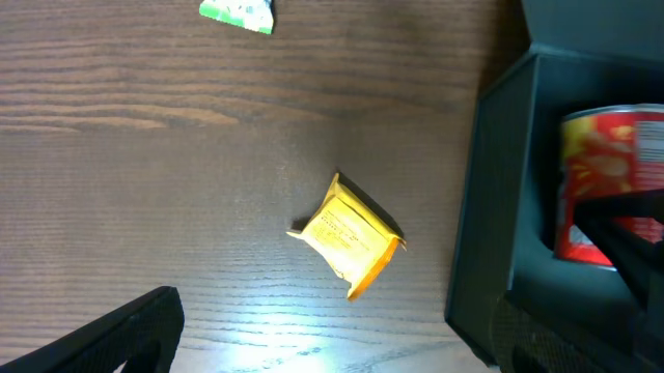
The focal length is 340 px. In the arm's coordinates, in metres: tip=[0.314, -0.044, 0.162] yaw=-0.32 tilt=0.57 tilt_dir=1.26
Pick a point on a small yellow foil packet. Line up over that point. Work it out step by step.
Small yellow foil packet: pixel (347, 233)
Going straight down, the gripper lands at: (334, 257)
Error right in the picture ~ 0.009 m
Error up in the picture ~ 0.017 m
Picture right, in the arm's axes = (cos(yaw), sin(yaw)) = (cos(-0.32), sin(-0.32)) = (0.949, -0.315)
Picture up, in the arm's axes = (-sin(yaw), cos(yaw)) = (0.315, 0.949)
Move = error right * picture right + error up * picture up = 0.009 * (0.949, -0.315) + 0.017 * (0.315, 0.949) = (0.014, 0.013) m
Goal = tip + move = (0.314, -0.044) + (0.014, 0.013) = (0.328, -0.031) m
Distance to move = sqrt(0.014**2 + 0.013**2) = 0.019 m
Already lined up (within 0.02 m)? 0.019 < 0.02, so yes
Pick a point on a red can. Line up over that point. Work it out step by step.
Red can: pixel (614, 134)
Going straight down, the gripper lands at: (334, 257)
Error right in the picture ~ 0.172 m
Error up in the picture ~ 0.080 m
Picture right, in the arm's axes = (cos(yaw), sin(yaw)) = (cos(-0.32), sin(-0.32)) = (0.949, -0.315)
Picture up, in the arm's axes = (-sin(yaw), cos(yaw)) = (0.315, 0.949)
Move = error right * picture right + error up * picture up = 0.172 * (0.949, -0.315) + 0.080 * (0.315, 0.949) = (0.188, 0.022) m
Goal = tip + move = (0.314, -0.044) + (0.188, 0.022) = (0.502, -0.022) m
Distance to move = sqrt(0.188**2 + 0.022**2) = 0.189 m
Already lined up (within 0.02 m)? 0.189 >= 0.02, so no
